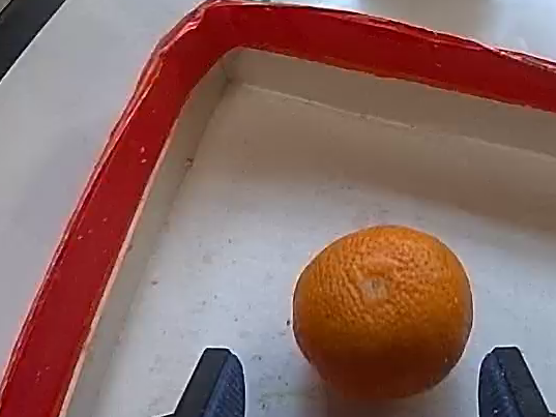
is the orange @ <382, 307> thinner than 80 mm across Yes.
